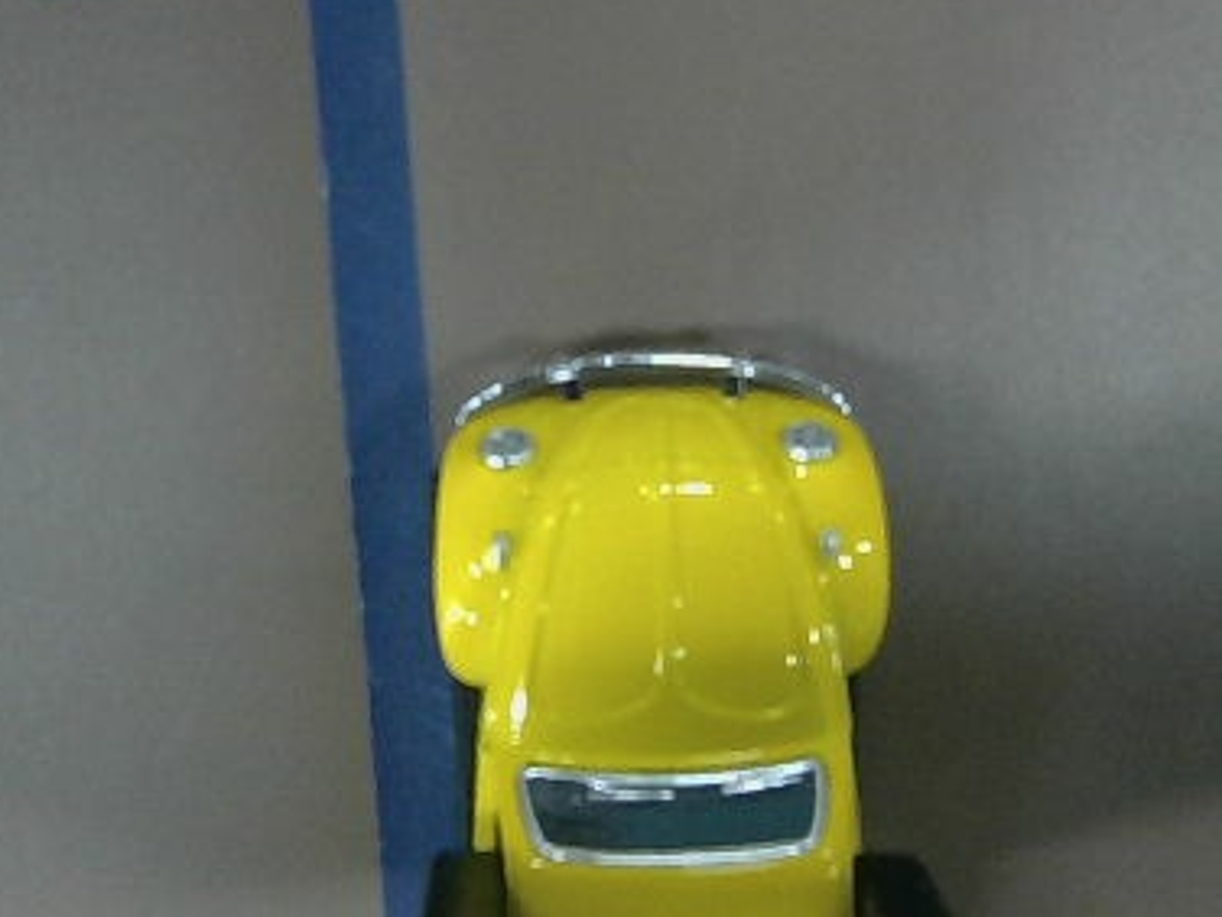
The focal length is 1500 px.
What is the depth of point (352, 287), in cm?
17.2
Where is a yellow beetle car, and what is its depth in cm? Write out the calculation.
Location: (661, 538)
Endpoints: (476, 765), (853, 765)
Size in pixels = 853 - 476 = 377 px
Physical size ≈ 3.8 cm
Distance from the camera = focal length · physical size / size in pixels = 1500 · 3.8 / 377 = 15.1 cm
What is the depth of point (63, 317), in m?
0.17
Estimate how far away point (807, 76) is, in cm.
16.8
